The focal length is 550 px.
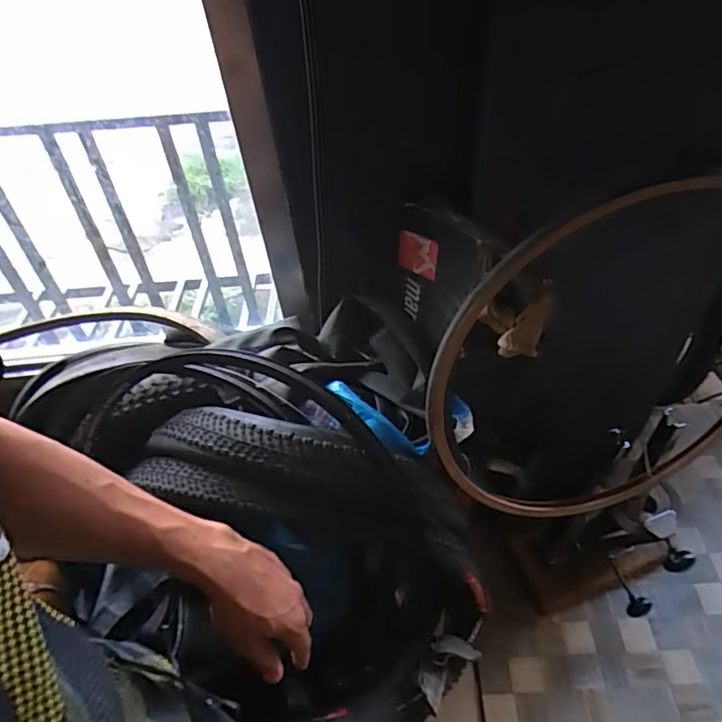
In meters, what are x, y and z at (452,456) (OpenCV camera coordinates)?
(0.144, 0.146, 0.854)

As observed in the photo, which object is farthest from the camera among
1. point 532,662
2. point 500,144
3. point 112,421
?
point 532,662

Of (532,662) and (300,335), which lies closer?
(300,335)

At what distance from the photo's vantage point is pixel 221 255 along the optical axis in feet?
8.81

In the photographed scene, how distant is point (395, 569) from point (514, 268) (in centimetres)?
55.1

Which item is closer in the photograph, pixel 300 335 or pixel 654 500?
pixel 300 335

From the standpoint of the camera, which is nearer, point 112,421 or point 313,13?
point 313,13

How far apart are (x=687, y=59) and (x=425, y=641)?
0.98 metres

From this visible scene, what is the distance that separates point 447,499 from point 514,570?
52.2cm

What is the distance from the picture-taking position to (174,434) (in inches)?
34.08

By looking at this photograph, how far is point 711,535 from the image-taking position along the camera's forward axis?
1.32m

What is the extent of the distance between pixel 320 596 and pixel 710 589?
94.1cm

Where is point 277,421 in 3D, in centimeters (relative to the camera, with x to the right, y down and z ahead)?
(-11.8, 8.5, 79.2)

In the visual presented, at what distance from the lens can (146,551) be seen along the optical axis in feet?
1.53

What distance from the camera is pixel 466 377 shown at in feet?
2.84

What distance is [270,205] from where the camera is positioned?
0.90 metres

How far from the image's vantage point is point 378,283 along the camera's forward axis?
93.8 centimetres

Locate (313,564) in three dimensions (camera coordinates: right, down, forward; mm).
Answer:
(-77, 336, 938)

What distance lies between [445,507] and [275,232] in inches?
21.28

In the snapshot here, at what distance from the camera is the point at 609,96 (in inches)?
28.85

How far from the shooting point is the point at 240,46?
0.68 m

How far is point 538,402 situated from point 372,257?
36.5 cm

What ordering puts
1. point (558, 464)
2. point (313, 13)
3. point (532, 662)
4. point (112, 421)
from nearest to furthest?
1. point (313, 13)
2. point (112, 421)
3. point (558, 464)
4. point (532, 662)
